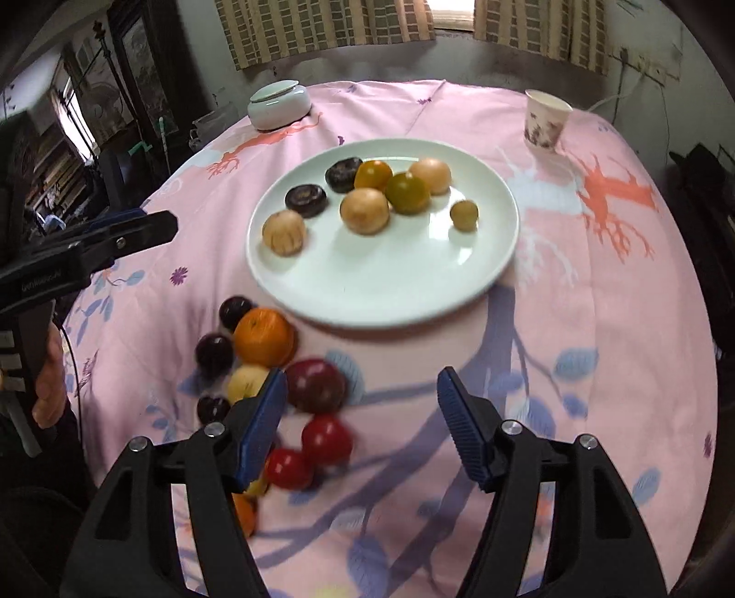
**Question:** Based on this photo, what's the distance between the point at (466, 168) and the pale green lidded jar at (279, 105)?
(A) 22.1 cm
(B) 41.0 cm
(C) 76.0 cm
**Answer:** B

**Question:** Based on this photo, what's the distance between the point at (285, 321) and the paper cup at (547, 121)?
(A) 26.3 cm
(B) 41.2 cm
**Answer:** B

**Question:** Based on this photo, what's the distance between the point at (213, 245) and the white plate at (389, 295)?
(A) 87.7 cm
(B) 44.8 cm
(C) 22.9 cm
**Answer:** C

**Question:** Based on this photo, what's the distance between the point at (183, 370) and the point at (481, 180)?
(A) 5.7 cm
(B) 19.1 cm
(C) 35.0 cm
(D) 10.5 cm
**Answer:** C

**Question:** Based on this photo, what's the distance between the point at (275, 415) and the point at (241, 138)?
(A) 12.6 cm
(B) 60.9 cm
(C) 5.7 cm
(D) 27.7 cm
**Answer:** B

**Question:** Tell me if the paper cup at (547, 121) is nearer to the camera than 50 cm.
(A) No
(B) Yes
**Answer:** B

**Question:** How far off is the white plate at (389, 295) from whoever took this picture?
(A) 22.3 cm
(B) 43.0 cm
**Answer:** A

